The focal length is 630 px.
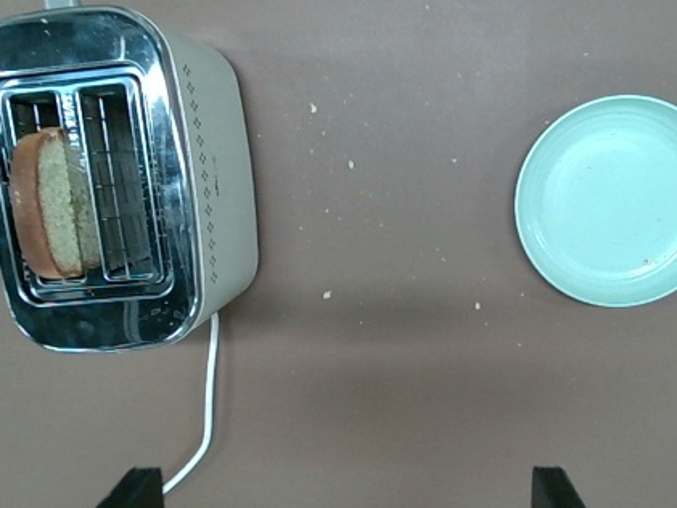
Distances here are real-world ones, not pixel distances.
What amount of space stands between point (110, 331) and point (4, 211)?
0.375ft

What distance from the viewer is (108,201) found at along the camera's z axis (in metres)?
0.486

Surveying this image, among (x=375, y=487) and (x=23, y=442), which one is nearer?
(x=375, y=487)

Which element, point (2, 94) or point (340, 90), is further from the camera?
point (340, 90)

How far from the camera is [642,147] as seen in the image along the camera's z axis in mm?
560

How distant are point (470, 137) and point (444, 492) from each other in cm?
36.9

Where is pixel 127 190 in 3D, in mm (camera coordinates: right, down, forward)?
(-166, -51, 510)

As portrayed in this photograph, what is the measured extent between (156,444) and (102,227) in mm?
311

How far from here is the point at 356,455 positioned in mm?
657

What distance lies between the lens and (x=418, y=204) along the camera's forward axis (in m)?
0.606

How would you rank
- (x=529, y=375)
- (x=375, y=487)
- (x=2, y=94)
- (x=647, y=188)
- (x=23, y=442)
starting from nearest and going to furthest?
(x=2, y=94) → (x=647, y=188) → (x=529, y=375) → (x=375, y=487) → (x=23, y=442)

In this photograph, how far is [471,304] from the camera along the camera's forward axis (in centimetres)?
61.4

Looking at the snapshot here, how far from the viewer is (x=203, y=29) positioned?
0.607 meters

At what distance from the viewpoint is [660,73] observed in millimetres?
554

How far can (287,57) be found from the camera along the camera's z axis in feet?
1.970

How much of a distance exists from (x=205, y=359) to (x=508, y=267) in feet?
1.068

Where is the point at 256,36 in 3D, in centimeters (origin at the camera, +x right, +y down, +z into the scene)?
(-7.8, -20.9, 60.1)

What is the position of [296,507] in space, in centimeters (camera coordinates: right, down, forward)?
(-4.4, 27.2, 67.6)

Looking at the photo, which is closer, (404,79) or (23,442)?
(404,79)

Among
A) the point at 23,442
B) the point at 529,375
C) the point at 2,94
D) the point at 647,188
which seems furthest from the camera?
the point at 23,442

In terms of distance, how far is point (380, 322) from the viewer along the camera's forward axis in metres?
0.630

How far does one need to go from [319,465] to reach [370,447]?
59 millimetres

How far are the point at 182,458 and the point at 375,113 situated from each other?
1.372 feet
